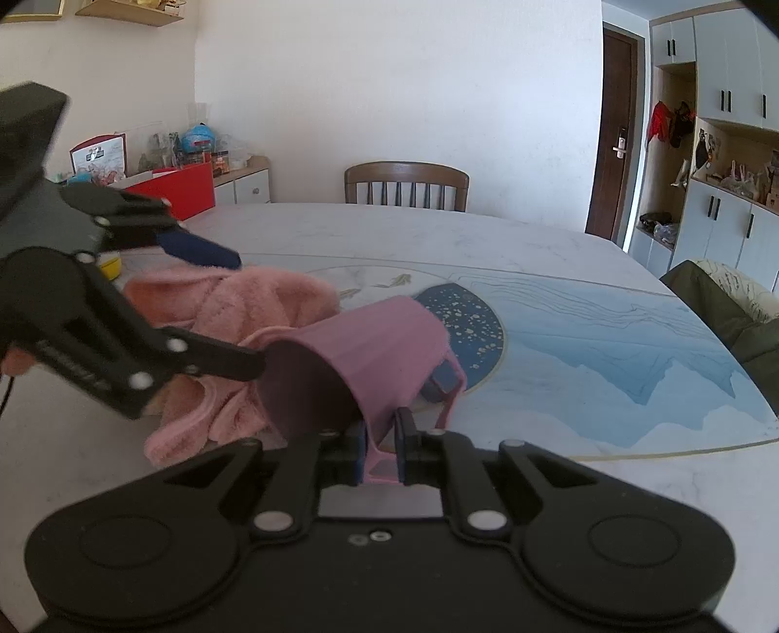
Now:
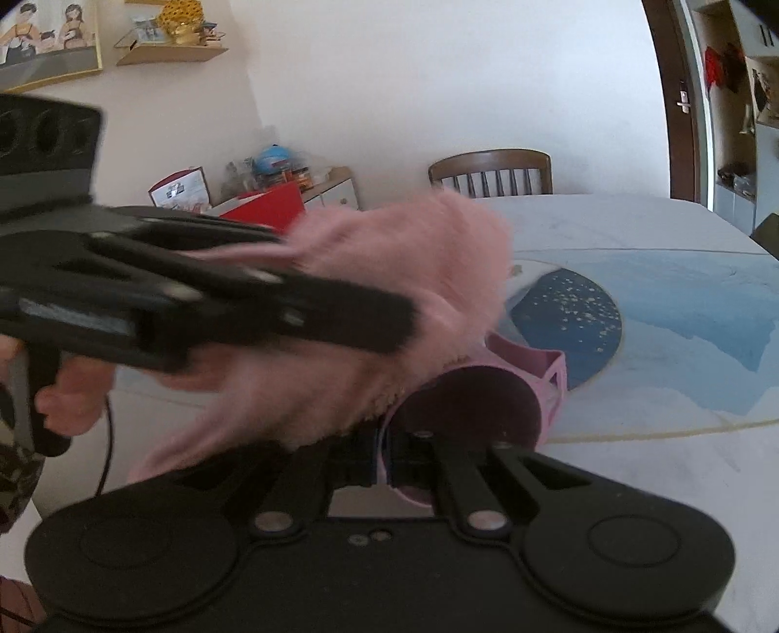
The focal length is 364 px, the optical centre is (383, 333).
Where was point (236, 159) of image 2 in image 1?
[161, 132]
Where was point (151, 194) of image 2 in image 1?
[72, 154]
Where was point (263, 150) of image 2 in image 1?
[190, 127]
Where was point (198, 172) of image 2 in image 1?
[121, 138]
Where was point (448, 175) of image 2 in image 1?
[363, 180]
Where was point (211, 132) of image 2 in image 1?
[145, 100]
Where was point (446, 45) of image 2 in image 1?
[394, 53]
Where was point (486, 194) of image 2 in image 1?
[397, 202]
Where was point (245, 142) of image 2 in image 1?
[174, 116]
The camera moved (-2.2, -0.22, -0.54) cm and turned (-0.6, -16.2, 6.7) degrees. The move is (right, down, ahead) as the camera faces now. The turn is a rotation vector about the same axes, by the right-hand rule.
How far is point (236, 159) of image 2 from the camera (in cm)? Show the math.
Match in image 1: (161, 132)
Lens distortion: too large to triangulate
Depth ≈ 119.3 cm
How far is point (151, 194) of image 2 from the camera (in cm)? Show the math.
Match in image 1: (72, 154)
Lens distortion: too large to triangulate
Depth ≈ 76.5 cm
